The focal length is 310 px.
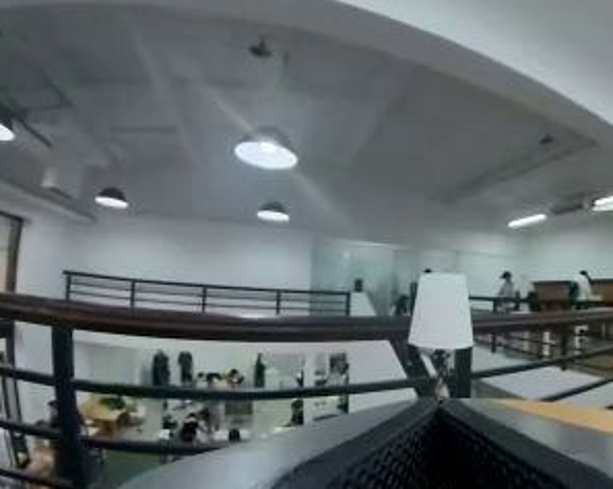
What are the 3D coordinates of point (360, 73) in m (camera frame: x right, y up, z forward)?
(0.470, 1.845, 3.137)

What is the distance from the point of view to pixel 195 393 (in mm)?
915

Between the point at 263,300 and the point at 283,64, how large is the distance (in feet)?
13.188

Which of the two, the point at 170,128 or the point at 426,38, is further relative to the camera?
the point at 170,128

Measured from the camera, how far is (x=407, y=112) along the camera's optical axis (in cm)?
360.5

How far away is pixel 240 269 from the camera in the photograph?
233.46 inches

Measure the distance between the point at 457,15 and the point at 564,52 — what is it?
0.777 meters

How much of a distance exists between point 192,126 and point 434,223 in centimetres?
495.0

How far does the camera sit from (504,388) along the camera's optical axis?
2.978m

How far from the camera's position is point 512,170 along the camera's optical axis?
415.8 centimetres

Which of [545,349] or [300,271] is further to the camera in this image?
[300,271]

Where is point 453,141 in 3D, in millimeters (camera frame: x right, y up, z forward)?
(1988, 1514, 3977)

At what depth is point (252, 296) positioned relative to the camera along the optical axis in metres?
5.965

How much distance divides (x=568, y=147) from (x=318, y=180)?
4.238 m

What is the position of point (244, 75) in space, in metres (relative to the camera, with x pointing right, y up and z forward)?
(-0.800, 1.897, 3.524)

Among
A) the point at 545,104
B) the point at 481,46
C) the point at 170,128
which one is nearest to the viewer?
the point at 481,46

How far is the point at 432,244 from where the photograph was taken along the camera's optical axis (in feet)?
19.330

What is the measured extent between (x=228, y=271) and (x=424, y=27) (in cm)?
536.0

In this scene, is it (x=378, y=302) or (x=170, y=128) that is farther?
(x=378, y=302)

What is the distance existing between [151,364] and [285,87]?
4.906m

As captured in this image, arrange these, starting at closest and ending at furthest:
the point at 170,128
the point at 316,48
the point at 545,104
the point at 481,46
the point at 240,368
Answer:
1. the point at 481,46
2. the point at 545,104
3. the point at 316,48
4. the point at 170,128
5. the point at 240,368

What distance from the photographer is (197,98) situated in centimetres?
407.5

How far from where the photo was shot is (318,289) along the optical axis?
5909 mm
